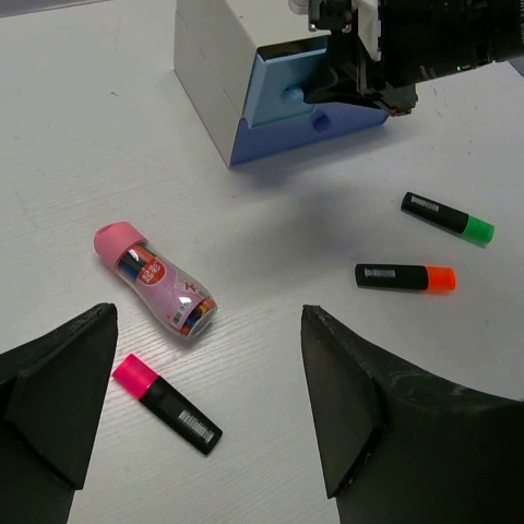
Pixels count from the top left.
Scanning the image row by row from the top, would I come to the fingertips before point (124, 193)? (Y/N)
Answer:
N
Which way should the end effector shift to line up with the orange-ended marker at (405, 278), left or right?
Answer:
right
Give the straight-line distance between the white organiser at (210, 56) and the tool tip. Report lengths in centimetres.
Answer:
36.5
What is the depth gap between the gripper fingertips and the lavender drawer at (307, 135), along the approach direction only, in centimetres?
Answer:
35.8
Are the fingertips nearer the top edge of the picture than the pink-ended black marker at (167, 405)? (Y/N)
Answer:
Y
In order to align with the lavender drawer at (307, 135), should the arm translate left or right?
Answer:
right
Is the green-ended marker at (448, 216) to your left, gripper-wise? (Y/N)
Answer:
N
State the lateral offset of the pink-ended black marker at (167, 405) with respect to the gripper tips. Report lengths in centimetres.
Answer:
left: 4.1
